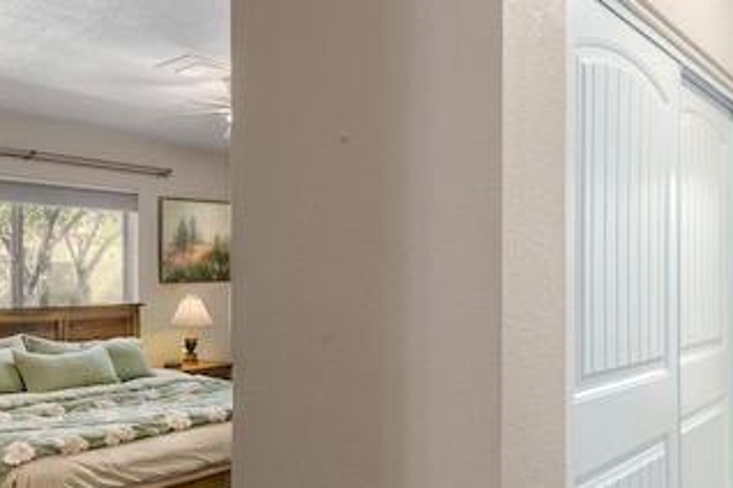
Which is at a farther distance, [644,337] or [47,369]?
[47,369]

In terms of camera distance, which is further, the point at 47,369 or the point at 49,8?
the point at 47,369

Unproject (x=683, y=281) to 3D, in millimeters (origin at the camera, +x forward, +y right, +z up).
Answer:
(2335, 1068, -130)

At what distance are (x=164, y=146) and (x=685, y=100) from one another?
4566 mm

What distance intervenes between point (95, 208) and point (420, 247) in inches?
184

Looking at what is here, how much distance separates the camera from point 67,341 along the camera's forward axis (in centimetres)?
529

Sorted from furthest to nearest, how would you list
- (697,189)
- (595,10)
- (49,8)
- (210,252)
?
(210,252)
(49,8)
(697,189)
(595,10)

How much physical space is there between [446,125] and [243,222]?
656mm

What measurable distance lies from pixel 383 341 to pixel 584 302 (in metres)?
0.53

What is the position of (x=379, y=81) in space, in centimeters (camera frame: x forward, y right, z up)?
(158, 3, 36)

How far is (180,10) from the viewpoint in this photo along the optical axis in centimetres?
318

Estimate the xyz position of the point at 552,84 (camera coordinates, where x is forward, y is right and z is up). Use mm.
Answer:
(1535, 405, 346)

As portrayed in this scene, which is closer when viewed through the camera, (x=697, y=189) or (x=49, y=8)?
(x=697, y=189)

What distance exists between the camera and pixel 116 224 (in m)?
5.80

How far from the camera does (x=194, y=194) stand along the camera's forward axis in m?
6.25

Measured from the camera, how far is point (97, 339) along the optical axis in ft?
17.8

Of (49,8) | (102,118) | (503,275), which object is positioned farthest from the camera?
(102,118)

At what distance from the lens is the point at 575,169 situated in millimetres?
1689

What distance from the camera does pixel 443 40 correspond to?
4.81 ft

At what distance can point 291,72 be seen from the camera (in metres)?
1.76

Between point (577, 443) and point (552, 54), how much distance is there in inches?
35.7

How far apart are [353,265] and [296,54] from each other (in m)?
0.55

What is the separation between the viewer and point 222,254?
637 cm
